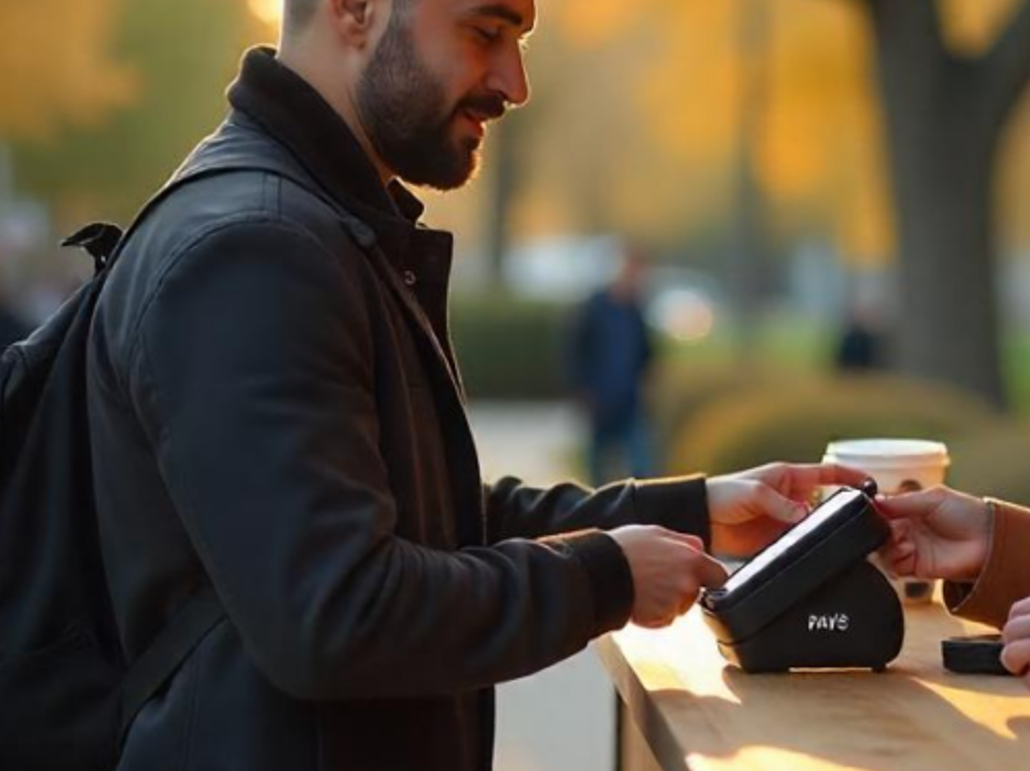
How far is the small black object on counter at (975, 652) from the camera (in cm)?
360.4
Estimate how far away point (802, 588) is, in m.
3.561
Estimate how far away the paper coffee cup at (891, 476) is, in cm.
417.6
